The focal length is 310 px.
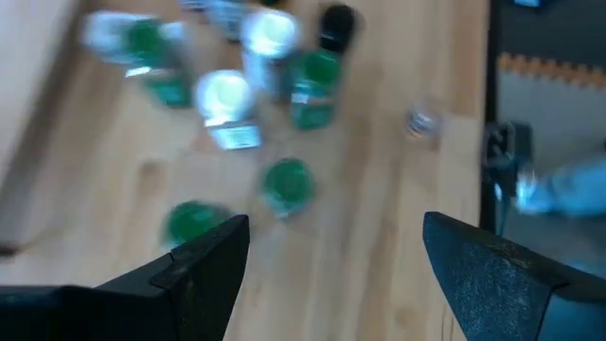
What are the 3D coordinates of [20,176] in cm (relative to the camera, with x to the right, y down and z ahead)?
(-32.4, 0.4, 34.5)

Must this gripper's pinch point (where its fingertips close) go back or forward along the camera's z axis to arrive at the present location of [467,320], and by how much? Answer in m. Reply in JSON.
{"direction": "back", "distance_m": 0.027}

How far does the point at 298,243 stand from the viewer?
351mm

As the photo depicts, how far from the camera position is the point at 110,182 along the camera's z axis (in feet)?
1.16

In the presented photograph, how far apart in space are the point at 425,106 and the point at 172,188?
12.99 inches

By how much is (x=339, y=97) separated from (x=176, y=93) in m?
0.19

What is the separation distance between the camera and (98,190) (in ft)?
1.15

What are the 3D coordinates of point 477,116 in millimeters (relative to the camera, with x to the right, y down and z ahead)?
(226, -75, 398)

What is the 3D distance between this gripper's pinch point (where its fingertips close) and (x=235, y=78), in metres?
0.21

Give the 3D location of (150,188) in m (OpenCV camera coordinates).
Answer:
(-0.180, 0.018, 0.355)

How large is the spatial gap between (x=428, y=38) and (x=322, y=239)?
310mm

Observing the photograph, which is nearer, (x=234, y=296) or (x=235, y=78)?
(x=234, y=296)

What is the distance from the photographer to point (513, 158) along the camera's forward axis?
331 millimetres

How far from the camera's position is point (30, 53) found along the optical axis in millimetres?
333

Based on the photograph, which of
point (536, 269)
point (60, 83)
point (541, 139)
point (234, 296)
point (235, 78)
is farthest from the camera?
point (541, 139)

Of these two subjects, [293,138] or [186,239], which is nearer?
[186,239]

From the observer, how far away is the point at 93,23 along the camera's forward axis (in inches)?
13.75

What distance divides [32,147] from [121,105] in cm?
10.5

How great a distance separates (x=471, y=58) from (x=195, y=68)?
14.57 inches

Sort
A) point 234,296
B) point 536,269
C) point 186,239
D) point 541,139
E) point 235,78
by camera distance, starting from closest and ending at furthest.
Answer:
1. point 536,269
2. point 234,296
3. point 186,239
4. point 235,78
5. point 541,139

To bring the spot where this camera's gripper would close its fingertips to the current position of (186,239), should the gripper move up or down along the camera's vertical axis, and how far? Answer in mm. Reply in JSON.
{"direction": "down", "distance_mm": 33}

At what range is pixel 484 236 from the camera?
0.08 metres

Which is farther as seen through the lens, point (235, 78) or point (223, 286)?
point (235, 78)

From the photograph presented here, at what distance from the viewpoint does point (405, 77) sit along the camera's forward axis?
0.41m

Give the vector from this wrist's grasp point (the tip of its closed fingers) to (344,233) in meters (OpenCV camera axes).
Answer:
(0.036, 0.051, 0.248)

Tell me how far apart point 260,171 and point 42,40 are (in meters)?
0.28

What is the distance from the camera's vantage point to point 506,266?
0.219ft
